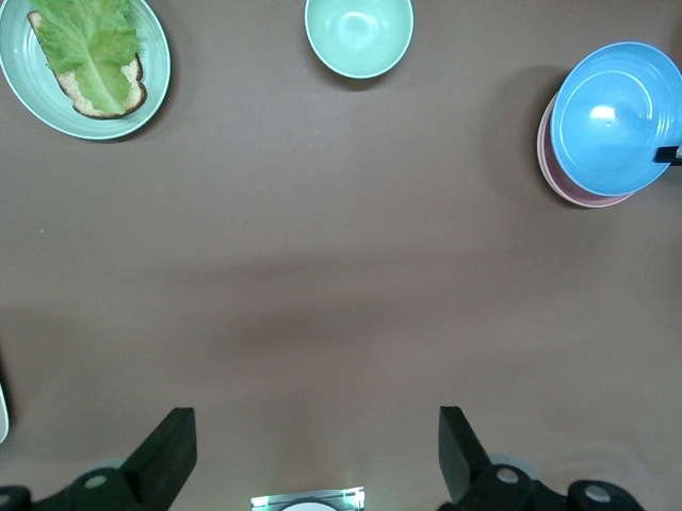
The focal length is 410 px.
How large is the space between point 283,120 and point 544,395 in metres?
0.628

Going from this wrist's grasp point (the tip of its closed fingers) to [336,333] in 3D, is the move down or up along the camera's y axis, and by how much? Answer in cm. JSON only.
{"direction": "down", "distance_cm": 5.4}

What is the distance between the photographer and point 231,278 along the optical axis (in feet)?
2.012

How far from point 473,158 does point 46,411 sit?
0.757 m

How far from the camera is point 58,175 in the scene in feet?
1.829

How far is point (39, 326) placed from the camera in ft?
1.970

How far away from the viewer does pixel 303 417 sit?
0.678m

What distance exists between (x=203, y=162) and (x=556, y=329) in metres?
0.621

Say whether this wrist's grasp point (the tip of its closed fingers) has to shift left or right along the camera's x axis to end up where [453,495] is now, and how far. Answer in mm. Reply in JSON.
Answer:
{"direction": "right", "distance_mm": 44}

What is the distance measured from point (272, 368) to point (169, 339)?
162 millimetres

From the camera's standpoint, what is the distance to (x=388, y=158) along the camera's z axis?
0.599 m

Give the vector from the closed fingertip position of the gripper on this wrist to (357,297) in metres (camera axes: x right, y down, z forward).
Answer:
(0.031, -0.004, 0.477)

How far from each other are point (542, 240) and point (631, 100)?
0.238m

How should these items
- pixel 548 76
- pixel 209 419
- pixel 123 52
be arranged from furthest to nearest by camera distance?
pixel 209 419
pixel 548 76
pixel 123 52

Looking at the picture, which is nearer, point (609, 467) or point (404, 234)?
point (404, 234)

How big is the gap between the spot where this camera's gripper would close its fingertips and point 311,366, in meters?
0.508

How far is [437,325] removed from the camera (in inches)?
26.23

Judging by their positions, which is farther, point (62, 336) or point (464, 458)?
point (62, 336)

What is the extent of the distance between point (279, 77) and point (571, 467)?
839mm

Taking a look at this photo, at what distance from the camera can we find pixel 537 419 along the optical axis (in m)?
0.728

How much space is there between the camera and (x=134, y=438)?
656 millimetres

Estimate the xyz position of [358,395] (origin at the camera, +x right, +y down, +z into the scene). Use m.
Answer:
(0.023, 0.223, 0.680)

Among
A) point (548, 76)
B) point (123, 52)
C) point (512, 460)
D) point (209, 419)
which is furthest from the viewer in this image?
point (512, 460)

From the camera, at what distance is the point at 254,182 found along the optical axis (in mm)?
587

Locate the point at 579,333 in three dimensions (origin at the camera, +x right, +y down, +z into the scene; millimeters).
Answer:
(399, 125, 697)

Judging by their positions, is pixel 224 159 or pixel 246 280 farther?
pixel 246 280

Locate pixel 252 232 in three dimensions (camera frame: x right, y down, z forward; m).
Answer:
(-0.134, -0.040, 0.601)
